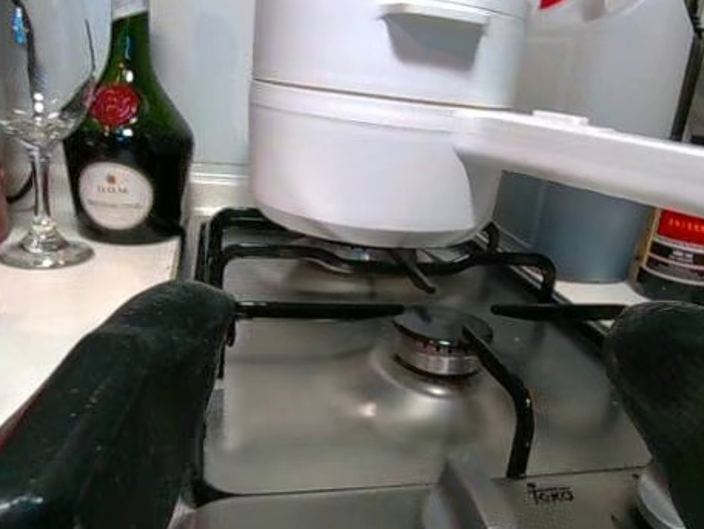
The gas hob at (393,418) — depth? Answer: I'd estimate 28.7 cm.
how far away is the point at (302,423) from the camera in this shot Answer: Around 27.6 cm.
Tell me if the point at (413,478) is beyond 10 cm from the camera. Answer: Yes
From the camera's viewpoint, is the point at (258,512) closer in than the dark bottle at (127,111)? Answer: Yes
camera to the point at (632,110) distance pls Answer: The point at (632,110) sits about 49.2 cm away.
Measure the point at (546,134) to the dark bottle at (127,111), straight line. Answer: That's roughly 31.5 cm.
